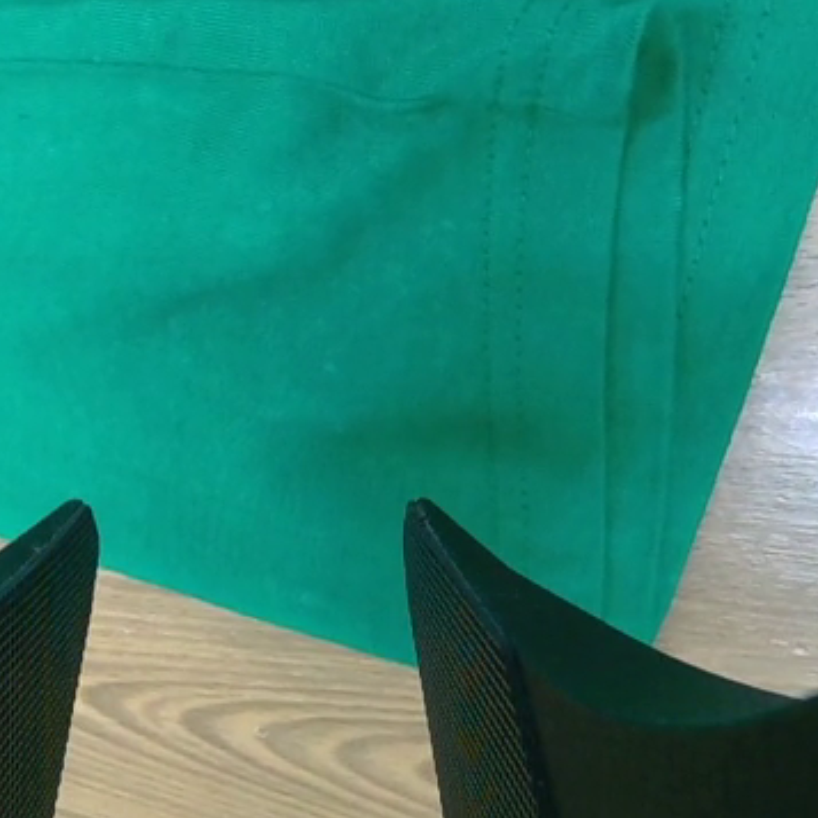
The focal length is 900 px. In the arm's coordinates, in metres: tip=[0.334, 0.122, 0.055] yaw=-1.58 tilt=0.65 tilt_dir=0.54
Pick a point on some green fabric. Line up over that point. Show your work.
Green fabric: at (246, 200)
Spot straight below the gripper: (323, 437)
Offset right in the picture ~ -0.014 m
Offset up in the picture ~ 0.047 m
Picture right, in the arm's axes = (cos(yaw), sin(yaw)) = (cos(-1.58), sin(-1.58)) = (-0.009, -1.000)
Picture up, in the arm's axes = (-sin(yaw), cos(yaw)) = (1.000, -0.009)
Move = offset right * picture right + offset up * picture up = -0.014 * (-0.009, -1.000) + 0.047 * (1.000, -0.009) = (0.047, 0.014) m
Target = tip + move = (0.334, 0.122) + (0.047, 0.014) = (0.381, 0.136) m
Distance to move = sqrt(0.047**2 + 0.014**2) = 0.049 m
Lined up already (within 0.02 m)? 0.049 >= 0.02, so no
